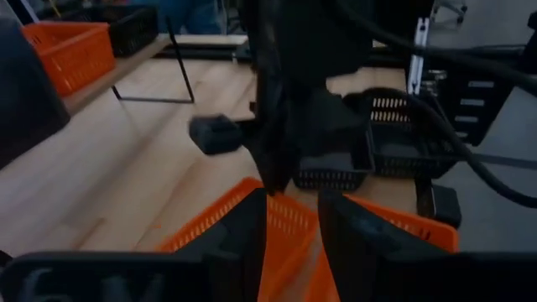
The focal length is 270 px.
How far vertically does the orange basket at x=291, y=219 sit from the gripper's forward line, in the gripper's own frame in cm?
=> 13.8 down
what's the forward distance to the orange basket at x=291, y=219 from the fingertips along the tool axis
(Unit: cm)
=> 19.6
